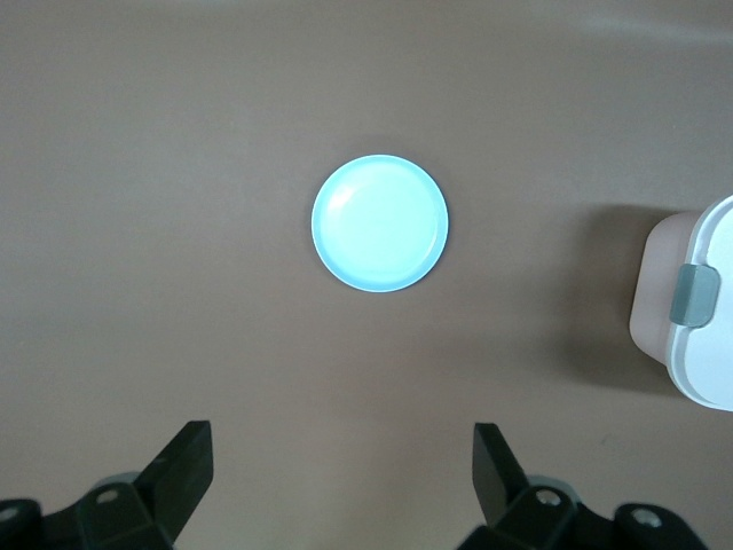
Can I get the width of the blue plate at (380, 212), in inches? It's about 7.3 inches across.
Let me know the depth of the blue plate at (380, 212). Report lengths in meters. 0.613 meters or so.
